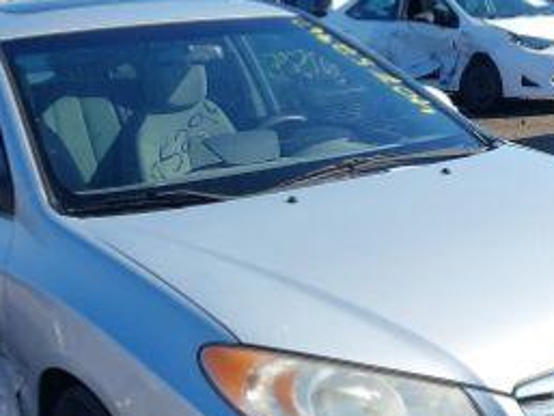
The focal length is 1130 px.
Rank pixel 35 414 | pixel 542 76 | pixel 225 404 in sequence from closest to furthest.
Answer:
1. pixel 225 404
2. pixel 35 414
3. pixel 542 76

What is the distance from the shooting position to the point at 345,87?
4.22 meters

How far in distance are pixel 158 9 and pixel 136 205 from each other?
4.26ft

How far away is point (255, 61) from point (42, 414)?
1620 mm

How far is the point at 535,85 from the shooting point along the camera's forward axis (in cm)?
1275

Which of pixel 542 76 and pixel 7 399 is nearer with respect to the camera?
pixel 7 399

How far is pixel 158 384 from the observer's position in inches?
104

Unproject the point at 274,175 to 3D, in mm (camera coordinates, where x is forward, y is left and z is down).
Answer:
(3591, 9, -100)

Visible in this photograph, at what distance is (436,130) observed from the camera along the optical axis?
4.10m

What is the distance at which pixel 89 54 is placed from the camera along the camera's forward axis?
13.0ft

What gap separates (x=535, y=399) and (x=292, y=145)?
1.51 metres

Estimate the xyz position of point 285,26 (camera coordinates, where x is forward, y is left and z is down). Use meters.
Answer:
(4.49, -0.03, -0.70)

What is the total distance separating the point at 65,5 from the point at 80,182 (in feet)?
4.13

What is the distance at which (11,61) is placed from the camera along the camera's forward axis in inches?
152

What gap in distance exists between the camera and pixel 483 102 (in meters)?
13.5

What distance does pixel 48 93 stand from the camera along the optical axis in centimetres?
374

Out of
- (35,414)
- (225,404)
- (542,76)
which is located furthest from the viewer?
(542,76)

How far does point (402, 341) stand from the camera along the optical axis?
8.56 feet

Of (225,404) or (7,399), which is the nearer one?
(225,404)

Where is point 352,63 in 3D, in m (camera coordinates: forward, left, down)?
(4.40, -0.28, -0.54)

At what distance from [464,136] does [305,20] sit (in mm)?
897

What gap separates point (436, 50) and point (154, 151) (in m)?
10.9
